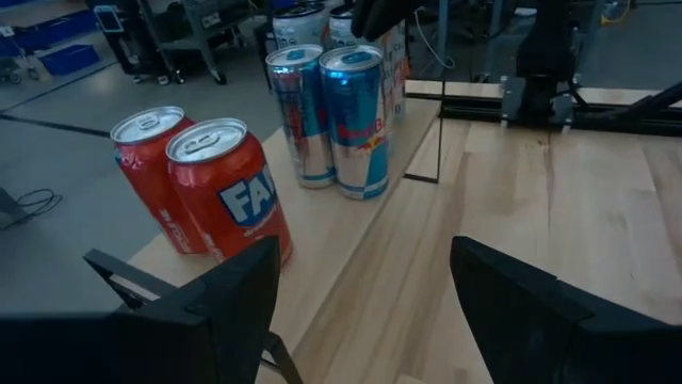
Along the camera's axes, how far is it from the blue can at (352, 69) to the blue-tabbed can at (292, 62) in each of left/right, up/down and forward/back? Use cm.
left 4.9 centimeters, up 1.7 centimeters, forward 2.9 centimeters

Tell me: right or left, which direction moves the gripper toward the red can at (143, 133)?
left

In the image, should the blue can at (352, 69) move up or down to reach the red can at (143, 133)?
down

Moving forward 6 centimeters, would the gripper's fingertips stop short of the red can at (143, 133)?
yes

